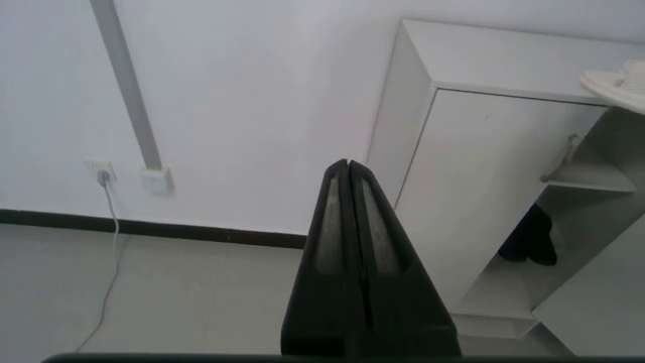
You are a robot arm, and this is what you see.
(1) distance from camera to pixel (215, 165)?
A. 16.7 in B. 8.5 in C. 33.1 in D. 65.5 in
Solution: C. 33.1 in
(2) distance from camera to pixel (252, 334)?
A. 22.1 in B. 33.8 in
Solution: B. 33.8 in
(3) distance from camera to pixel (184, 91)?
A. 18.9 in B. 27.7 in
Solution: B. 27.7 in
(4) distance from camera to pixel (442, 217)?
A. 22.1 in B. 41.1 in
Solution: A. 22.1 in
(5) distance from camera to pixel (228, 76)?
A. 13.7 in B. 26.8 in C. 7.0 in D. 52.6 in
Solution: B. 26.8 in
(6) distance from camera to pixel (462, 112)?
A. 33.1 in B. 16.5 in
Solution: B. 16.5 in
